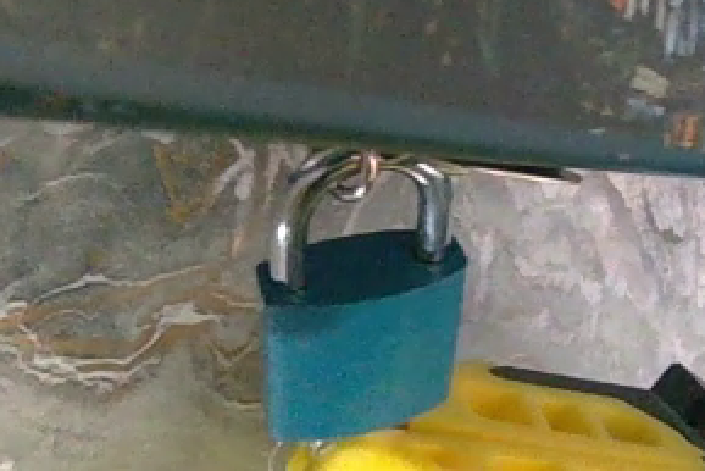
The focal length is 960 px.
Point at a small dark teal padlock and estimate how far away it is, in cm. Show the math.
Location: (364, 308)
Edges: (264, 297), (462, 297)
Span in pixels = 462 - 264 = 198 px
True span ~ 2.5 cm
Distance from the camera = focal length * true span / span in pixels = 960 * 2.5 / 198 = 12.1 cm
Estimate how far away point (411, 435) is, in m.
0.13
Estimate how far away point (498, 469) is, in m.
0.13
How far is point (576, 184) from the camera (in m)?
0.25
